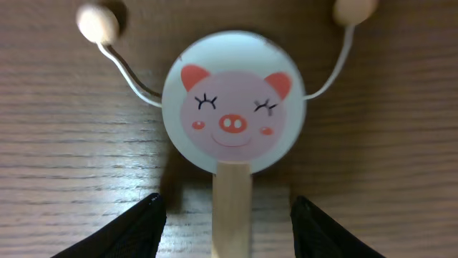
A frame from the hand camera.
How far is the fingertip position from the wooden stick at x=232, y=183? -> 0.02 metres
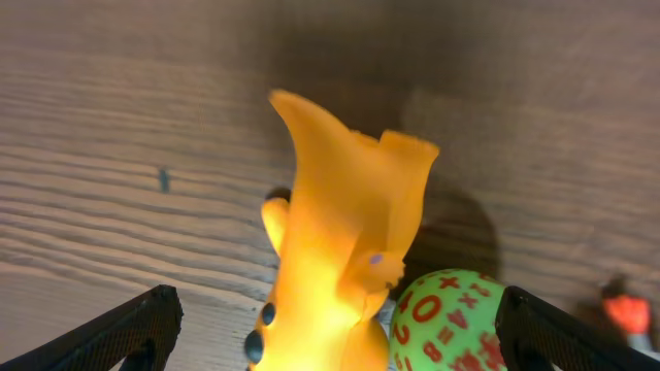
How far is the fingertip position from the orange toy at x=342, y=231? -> 0.04 metres
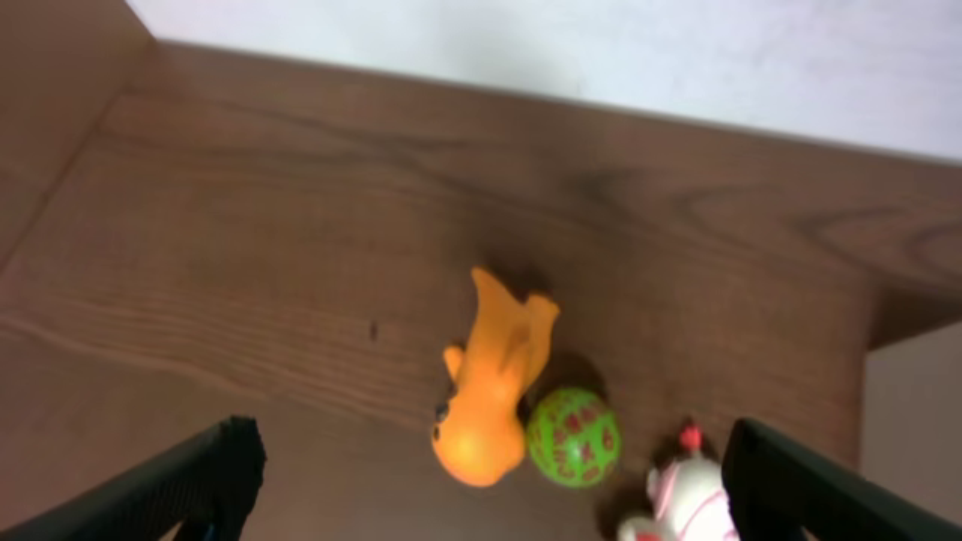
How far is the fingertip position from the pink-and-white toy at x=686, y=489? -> 0.29 metres
